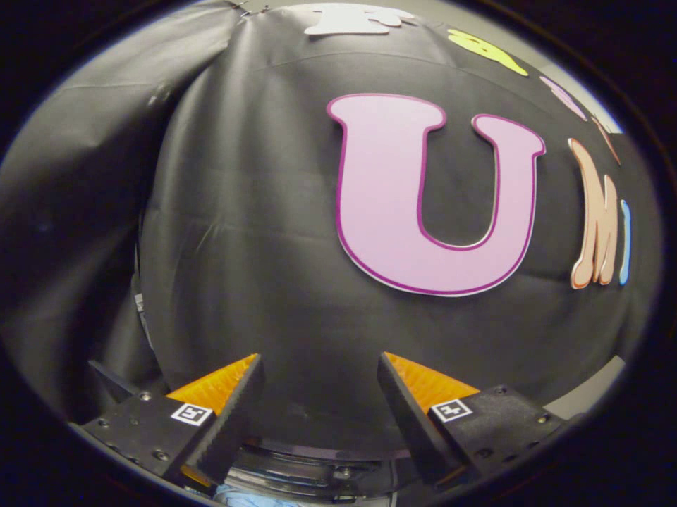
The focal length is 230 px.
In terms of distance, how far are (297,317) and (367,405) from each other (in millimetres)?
189

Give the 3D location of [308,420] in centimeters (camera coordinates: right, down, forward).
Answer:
(-4.3, 30.0, 27.0)

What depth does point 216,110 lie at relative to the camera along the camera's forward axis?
0.22 m

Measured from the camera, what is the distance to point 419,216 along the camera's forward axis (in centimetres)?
24.0

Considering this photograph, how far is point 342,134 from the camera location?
0.24 metres

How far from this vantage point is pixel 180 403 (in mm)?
59

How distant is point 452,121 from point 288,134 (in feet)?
0.68

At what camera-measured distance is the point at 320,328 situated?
0.27m

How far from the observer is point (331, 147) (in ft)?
0.80

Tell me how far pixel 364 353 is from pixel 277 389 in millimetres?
150

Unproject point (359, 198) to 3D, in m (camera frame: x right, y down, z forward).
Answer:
(0.023, -0.069, 0.246)

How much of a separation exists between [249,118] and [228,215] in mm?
152

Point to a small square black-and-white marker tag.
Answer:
(192, 413)

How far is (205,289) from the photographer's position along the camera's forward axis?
25.8 cm

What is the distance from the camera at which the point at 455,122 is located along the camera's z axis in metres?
0.22

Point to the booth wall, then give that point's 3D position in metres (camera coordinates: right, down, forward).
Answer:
(236, 232), at (-0.122, -0.030, 0.258)
